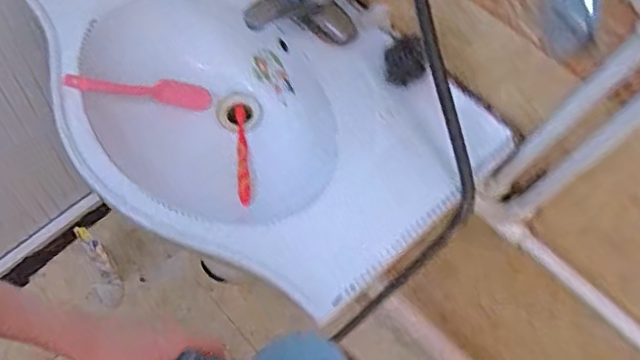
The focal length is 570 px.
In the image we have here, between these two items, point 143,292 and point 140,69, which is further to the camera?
point 143,292

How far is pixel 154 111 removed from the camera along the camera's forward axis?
2.417 feet

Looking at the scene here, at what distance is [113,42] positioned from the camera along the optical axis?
2.461 feet

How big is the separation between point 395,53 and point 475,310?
558mm

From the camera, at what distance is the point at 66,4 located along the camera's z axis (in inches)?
30.16

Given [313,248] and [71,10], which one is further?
[71,10]

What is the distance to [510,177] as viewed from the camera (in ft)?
2.524

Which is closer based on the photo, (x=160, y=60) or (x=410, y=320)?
(x=160, y=60)

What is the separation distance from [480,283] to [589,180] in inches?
14.57

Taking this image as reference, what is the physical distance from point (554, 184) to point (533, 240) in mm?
112

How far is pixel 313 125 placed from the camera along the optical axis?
29.79 inches

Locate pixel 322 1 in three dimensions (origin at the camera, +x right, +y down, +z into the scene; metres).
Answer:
(0.001, -0.214, 0.686)

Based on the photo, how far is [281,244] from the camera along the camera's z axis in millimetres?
663

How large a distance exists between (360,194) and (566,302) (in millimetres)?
399

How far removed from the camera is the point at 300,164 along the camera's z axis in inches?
29.26

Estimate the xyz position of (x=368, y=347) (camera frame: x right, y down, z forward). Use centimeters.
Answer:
(9.7, 36.9, 134.0)

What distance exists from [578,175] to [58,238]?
3.609 ft

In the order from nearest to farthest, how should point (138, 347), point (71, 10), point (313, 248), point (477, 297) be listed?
point (313, 248) → point (71, 10) → point (477, 297) → point (138, 347)

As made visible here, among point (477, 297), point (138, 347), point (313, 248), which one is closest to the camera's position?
point (313, 248)

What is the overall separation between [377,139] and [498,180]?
0.171 meters

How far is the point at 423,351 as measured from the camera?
1343 millimetres

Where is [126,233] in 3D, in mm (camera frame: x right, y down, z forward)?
(-479, 133, 1364)

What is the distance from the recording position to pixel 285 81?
0.803 meters
